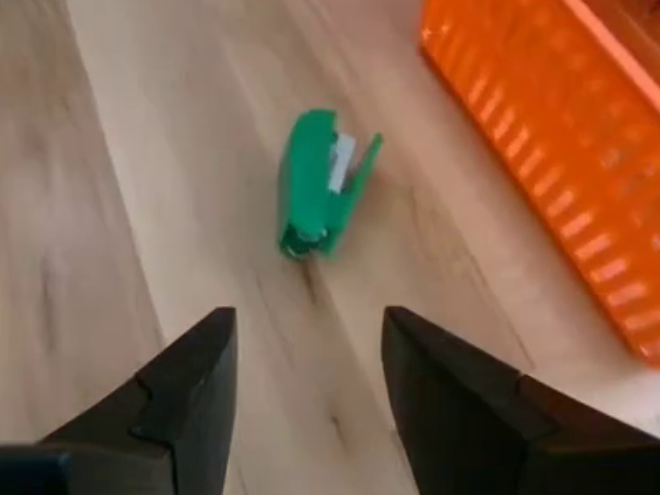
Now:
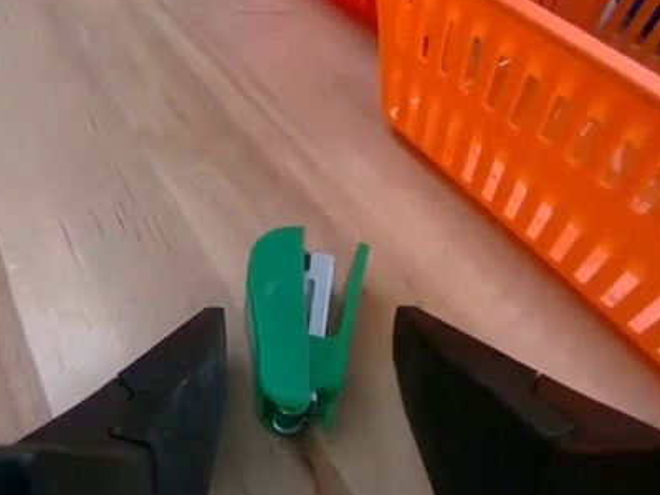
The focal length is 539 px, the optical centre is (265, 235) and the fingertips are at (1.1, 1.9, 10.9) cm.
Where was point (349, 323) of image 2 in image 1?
[359, 191]
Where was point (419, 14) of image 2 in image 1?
out of view
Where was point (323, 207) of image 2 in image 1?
[353, 101]
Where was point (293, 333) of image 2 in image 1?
[318, 186]
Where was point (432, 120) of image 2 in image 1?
[455, 46]
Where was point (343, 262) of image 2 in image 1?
[361, 145]
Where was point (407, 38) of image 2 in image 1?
out of view
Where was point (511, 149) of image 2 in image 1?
[511, 83]
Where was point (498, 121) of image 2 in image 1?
[505, 56]
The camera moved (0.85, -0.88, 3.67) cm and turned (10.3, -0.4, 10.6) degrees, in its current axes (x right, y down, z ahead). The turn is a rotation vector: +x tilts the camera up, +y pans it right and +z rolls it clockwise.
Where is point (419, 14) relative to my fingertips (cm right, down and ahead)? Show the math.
Same point in image 1: out of view, so can't triangulate
Estimated depth ≈ 11.6 cm
Right of the camera = (x − centre x) × depth ÷ focal length = (419 − 265) × 11.6 ÷ 539 = 3.3 cm
Down from the camera = (y − centre y) × depth ÷ focal length = (14 − 235) × 11.6 ÷ 539 = -4.8 cm
From the fingertips = (right, down, depth) − fingertips = (3.3, -4.8, 11.6) − (1.1, 1.9, 10.9) = (2.2, -6.7, 0.7) cm
Would the fingertips close on that exact spot? no
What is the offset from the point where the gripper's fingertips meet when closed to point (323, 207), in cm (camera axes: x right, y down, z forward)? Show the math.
Same point in image 1: (353, 101)
Lens distortion: small
Without the rotation = (353, 101) rotated by (-10.3, 0.4, -10.6) degrees = (338, 186)
Parallax in y = 186 − 207 = -21 px
Pixels from centre = 186 − 235 = -49 px
Depth = (focal length × move down − pixels from centre × move ahead) ÷ parallax = (539 × (-0.88) − (-49) × 3.67) ÷ (-21) = (-474.32 − (-179.83)) ÷ (-21) = -294.49 ÷ (-21) = 14.0 cm
Right of the camera = (x − centre x) × depth ÷ focal length = (323 − 265) × 14.0 ÷ 539 = 1.5 cm
Down from the camera = (y − centre y) × depth ÷ focal length = (207 − 235) × 14.0 ÷ 539 = -0.7 cm
From the fingertips = (right, down, depth) − fingertips = (1.5, -0.7, 14.0) − (1.1, 1.9, 10.9) = (0.4, -2.6, 3.1) cm
Would the fingertips close on that exact spot? no
